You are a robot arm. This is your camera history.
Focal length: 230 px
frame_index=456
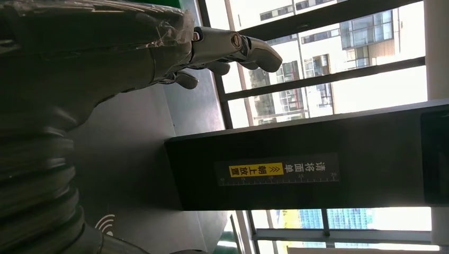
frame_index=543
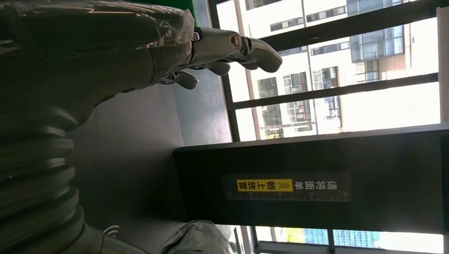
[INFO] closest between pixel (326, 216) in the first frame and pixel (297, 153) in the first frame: pixel (297, 153) in the first frame
